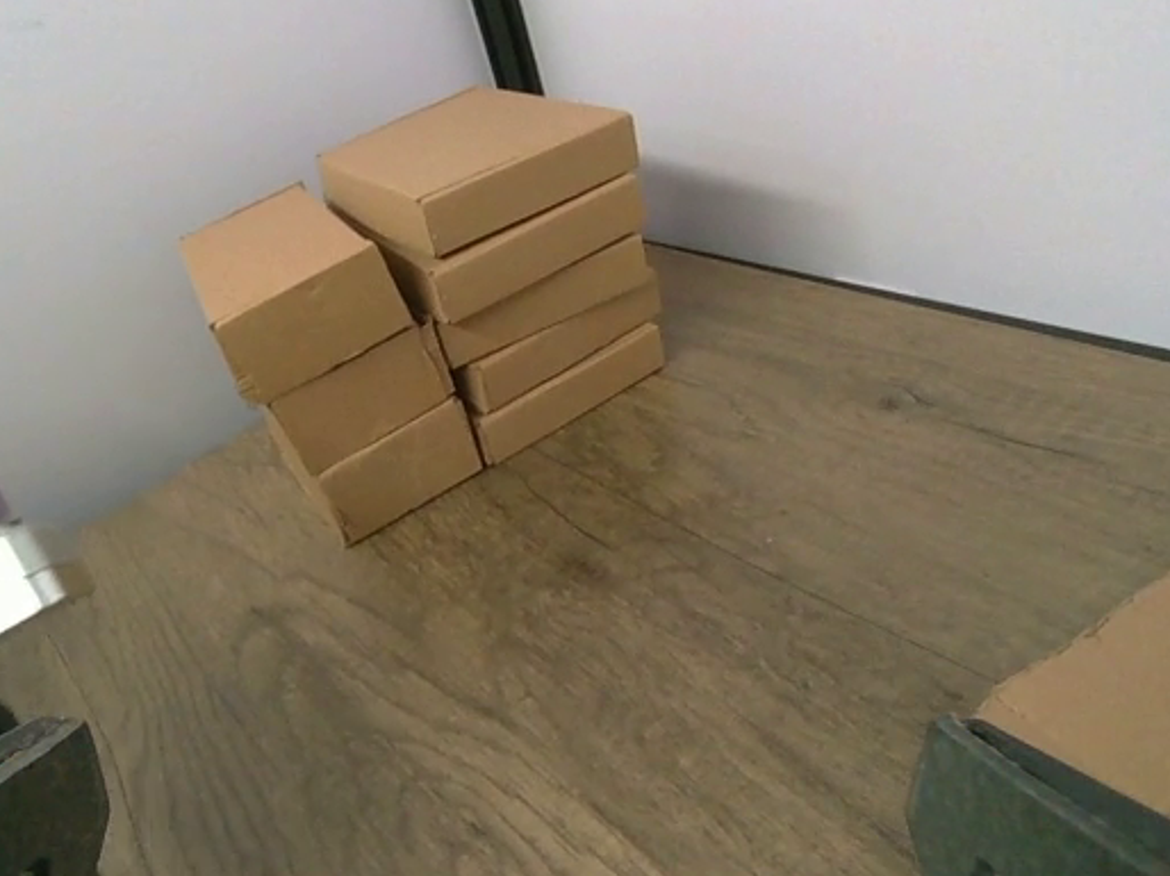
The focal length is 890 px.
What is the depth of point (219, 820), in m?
0.390
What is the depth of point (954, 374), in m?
0.482
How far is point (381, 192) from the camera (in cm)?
50.1
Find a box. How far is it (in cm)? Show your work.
Pixel: (297, 292)
Endpoints: (210, 326), (371, 246)
Size in pixels = √((371 − 210)² + (326 − 246)²) = 180 px
Real size ≈ 8.9 cm
Depth = focal length × real size ÷ size in pixels = 890 × 8.9 ÷ 180 = 44.0 cm
